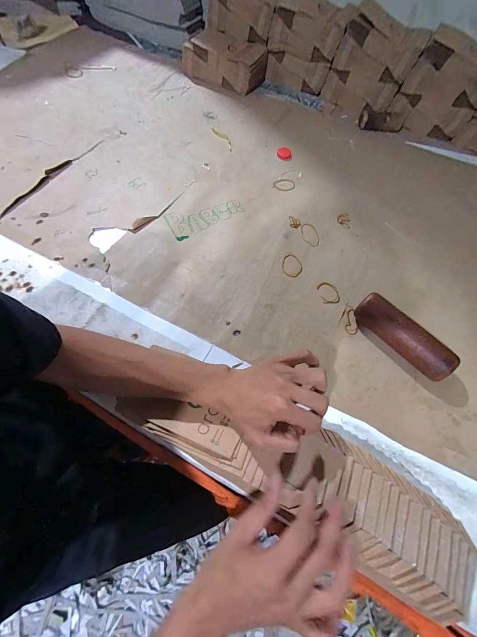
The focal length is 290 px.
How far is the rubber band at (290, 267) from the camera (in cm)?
50.4
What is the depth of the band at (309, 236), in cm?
54.0
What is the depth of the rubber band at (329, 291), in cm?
48.5
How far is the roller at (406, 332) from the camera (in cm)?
42.4
